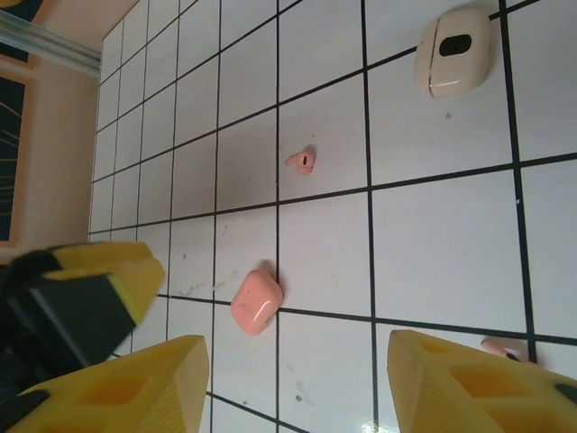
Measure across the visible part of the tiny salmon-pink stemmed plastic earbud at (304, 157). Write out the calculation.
Actual span ≈ 1.9 cm
Opposite edges: (297, 168), (310, 150)
Apparent span = √((310 - 297)² + (168 - 150)²) = 22 px
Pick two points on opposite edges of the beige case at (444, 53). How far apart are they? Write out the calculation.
Actual span ≈ 4.4 cm
Opposite edges: (416, 53), (489, 53)
Apparent span = 489 - 416 = 73 px
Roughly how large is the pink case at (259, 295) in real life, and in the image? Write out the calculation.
Actual span ≈ 5.8 cm
Opposite edges: (239, 326), (272, 277)
Apparent span = √((272 - 239)² + (326 - 277)²) = 59 px
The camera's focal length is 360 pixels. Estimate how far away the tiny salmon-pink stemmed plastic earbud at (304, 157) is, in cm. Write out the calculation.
Depth = focal length × actual span / apparent span = 360 × 1.9 / 22 = 31.1 cm
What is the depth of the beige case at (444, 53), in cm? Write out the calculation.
Depth = focal length × actual span / apparent span = 360 × 4.4 / 73 = 21.7 cm
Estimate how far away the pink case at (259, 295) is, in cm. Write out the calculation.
Depth = focal length × actual span / apparent span = 360 × 5.8 / 59 = 35.4 cm
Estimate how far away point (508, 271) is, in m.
0.211
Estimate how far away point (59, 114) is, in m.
0.731
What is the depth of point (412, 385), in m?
0.075
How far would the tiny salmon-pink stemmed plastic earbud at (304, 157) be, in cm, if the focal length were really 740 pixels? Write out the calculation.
Depth = focal length × actual span / apparent span = 740 × 1.9 / 22 = 63.9 cm
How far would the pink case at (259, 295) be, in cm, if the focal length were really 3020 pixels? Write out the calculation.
Depth = focal length × actual span / apparent span = 3020 × 5.8 / 59 = 296.9 cm
